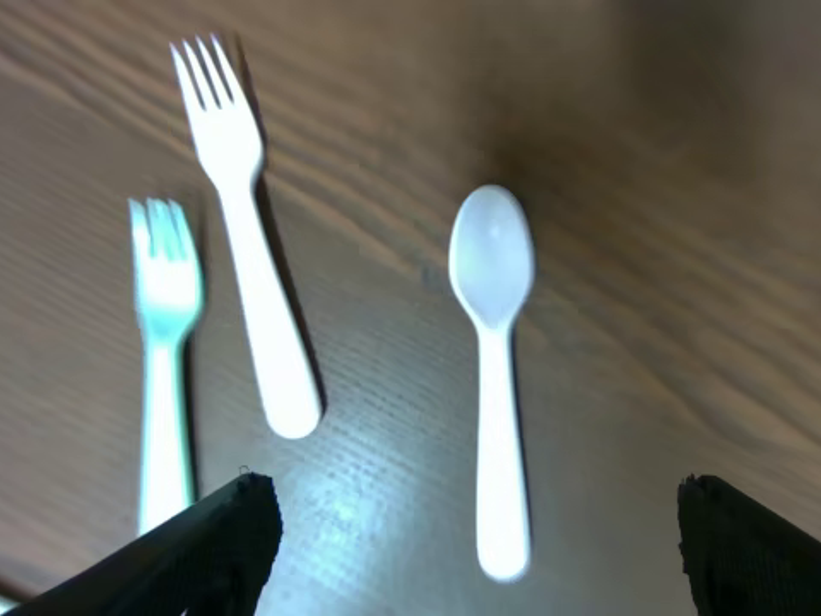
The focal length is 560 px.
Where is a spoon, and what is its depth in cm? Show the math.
Location: (490, 242)
Opposite edges: (490, 185), (490, 575)
Apparent size = 575 - 185 = 390 px
Actual size ≈ 16.1 cm
Depth = focal length · actual size / apparent size = 560 · 16.1 / 390 = 23.1 cm
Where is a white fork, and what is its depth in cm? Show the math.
Location: (219, 112)
Opposite edges: (200, 40), (304, 434)
Apparent size = √((304 - 200)² + (434 - 40)²) = 407 px
Actual size ≈ 16.7 cm
Depth = focal length · actual size / apparent size = 560 · 16.7 / 407 = 23.0 cm
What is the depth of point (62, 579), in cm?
23.8
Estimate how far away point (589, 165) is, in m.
0.228
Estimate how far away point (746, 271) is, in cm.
23.0
